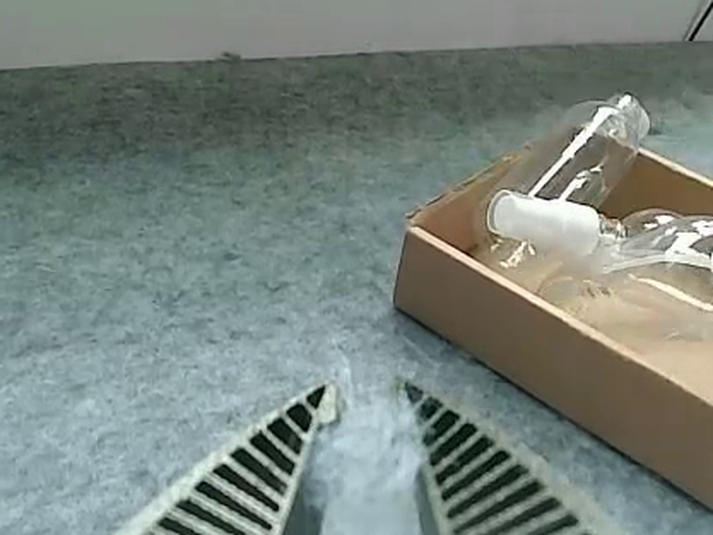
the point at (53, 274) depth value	308 mm
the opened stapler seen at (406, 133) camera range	opened stapler not visible
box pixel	(589, 371)
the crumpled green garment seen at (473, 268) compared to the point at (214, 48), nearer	not in the image
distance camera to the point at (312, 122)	437 mm
